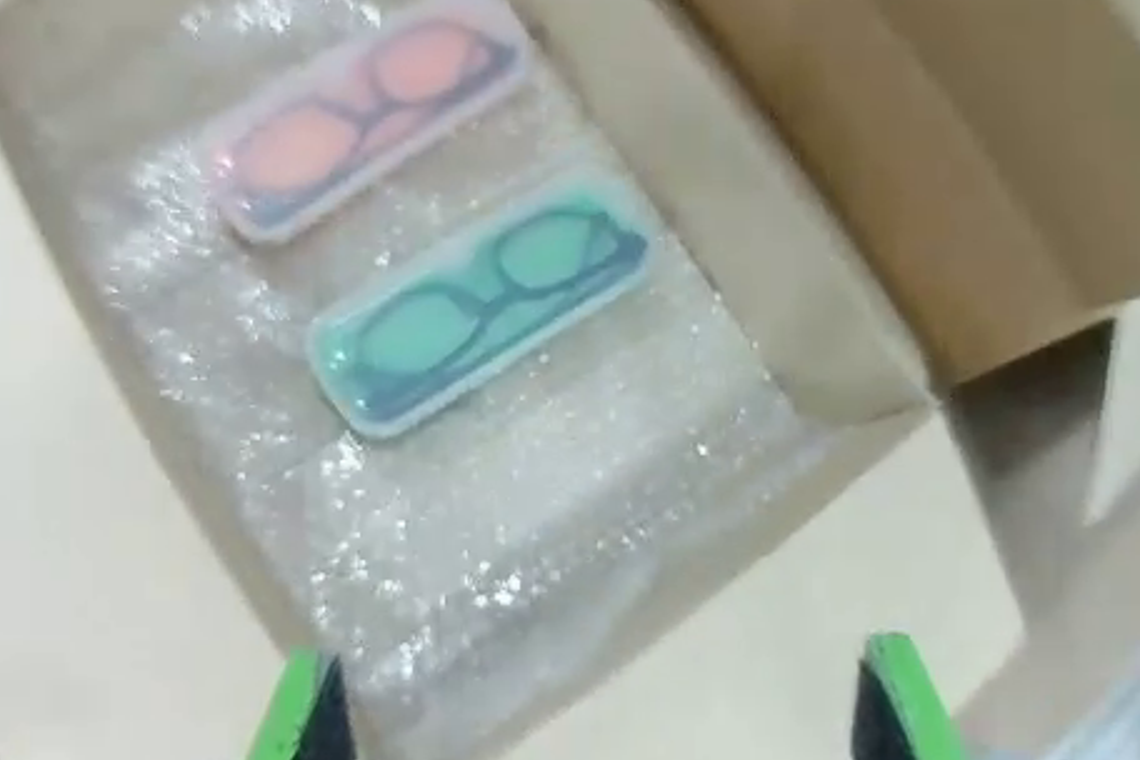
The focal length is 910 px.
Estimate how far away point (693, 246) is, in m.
0.42
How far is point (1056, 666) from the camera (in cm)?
44.3
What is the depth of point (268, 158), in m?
0.40
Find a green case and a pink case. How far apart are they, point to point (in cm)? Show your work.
Green case: at (483, 301), depth: about 39.0 cm
Pink case: at (371, 106), depth: about 41.4 cm
Offset in the image plane: about 11.6 cm
Depth offset = 41.4 - 39.0 = 2.4 cm
Straight-line distance = sqrt(offset in the image plane^2 + depth offset^2) = sqrt(11.6^2 + 2.4^2) = 11.8 cm
